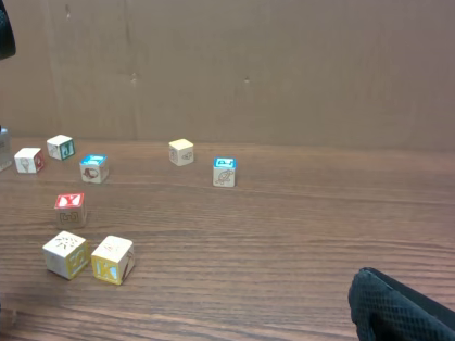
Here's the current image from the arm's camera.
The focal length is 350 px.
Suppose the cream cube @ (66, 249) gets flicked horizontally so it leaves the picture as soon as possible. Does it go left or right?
left
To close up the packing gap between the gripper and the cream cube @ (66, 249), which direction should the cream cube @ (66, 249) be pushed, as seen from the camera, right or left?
right
